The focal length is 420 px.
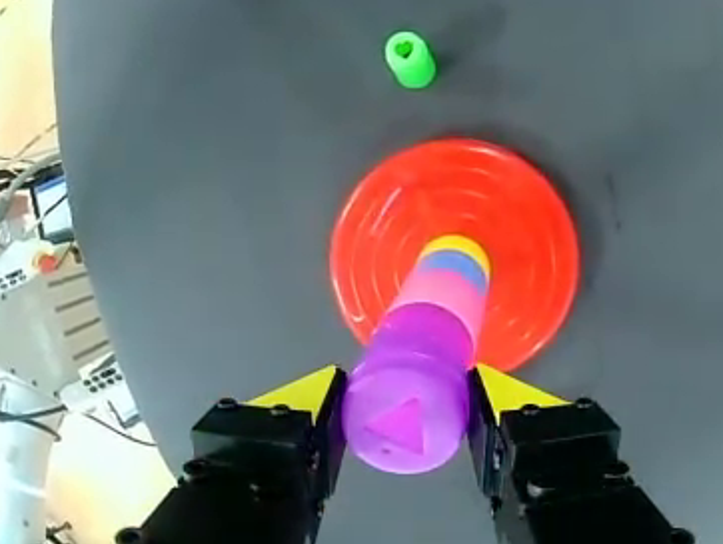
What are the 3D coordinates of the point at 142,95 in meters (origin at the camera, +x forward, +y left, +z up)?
(0.326, 0.206, 0.152)

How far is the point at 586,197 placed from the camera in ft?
0.838

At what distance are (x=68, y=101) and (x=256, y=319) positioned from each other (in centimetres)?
32.1

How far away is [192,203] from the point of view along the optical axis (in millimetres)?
333

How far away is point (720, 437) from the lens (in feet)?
0.864

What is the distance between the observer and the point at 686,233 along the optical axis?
0.240m

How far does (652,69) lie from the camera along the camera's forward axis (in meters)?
0.219

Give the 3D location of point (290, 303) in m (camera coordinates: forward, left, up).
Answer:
(0.328, 0.056, -0.025)

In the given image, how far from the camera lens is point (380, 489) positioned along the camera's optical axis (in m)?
0.350

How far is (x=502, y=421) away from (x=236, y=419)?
60mm

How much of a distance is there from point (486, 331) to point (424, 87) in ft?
0.561

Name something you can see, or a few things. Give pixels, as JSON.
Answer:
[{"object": "purple cylinder", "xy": [408, 401]}]

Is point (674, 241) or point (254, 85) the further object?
point (254, 85)

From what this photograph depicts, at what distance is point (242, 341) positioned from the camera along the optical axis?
0.349 meters

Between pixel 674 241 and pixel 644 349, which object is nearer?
pixel 674 241

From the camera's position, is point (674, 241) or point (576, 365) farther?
point (576, 365)

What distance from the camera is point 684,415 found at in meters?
0.269

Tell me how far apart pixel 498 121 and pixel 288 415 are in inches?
9.39
